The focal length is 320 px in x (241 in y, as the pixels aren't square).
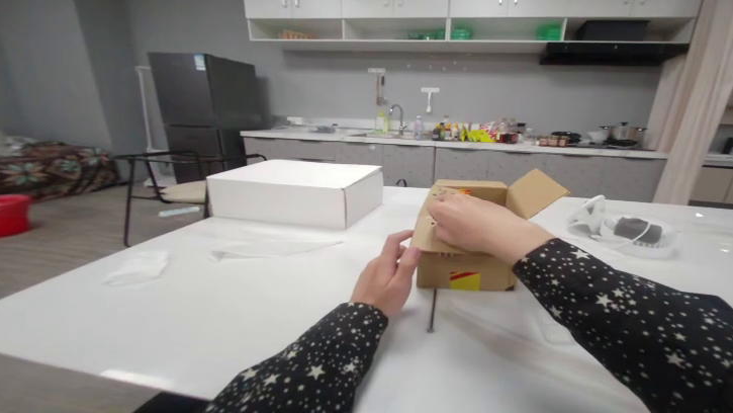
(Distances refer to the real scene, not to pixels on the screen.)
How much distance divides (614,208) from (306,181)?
1.161 meters

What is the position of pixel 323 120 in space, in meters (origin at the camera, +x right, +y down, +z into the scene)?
(-0.385, -1.084, 3.088)

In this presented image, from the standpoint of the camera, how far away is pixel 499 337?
1.279 ft

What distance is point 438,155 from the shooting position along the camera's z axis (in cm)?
229.3

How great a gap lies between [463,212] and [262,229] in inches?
22.82

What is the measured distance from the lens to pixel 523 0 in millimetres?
1717

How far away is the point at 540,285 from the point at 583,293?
0.036 m

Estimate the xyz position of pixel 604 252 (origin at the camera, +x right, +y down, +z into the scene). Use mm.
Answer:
(487, 133, 580)

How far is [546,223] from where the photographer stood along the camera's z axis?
70.2 centimetres

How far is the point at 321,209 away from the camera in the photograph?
765 millimetres

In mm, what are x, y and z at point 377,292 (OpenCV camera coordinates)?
(17, 128, 392)

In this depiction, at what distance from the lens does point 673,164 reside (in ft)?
5.509

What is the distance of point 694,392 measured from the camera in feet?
0.545

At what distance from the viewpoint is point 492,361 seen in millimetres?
356

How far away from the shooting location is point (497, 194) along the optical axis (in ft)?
1.955
